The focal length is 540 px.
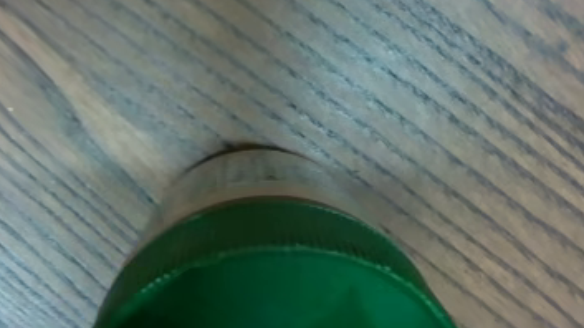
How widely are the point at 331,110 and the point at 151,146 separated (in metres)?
0.05

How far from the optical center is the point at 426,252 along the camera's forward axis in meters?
0.17

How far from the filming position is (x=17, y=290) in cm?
15.8

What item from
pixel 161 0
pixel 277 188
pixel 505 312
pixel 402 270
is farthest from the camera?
pixel 505 312

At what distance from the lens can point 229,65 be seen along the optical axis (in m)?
0.15

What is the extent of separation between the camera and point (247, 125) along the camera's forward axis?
156mm

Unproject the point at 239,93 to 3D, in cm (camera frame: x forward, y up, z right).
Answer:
(15.4, 2.0, -1.5)

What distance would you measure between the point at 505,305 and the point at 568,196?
0.04 meters

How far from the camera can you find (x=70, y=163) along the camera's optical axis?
0.15m

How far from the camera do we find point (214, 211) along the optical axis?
0.09m

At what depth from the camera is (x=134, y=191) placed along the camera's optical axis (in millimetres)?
156

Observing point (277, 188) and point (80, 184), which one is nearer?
point (277, 188)

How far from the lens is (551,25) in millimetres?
159

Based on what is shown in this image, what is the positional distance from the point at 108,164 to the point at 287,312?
9.6cm

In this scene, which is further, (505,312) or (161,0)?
(505,312)

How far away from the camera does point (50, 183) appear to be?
153 mm

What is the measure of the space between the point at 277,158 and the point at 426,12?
0.06m

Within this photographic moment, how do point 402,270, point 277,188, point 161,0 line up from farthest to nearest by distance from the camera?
point 161,0, point 277,188, point 402,270

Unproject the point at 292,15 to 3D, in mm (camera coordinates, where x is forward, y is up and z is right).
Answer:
(152, 42, 0)

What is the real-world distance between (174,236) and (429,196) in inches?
3.85

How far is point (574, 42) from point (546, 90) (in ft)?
0.05

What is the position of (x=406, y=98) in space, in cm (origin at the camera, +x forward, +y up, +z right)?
(15.9, 1.9, 3.3)

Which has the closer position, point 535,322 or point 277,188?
point 277,188
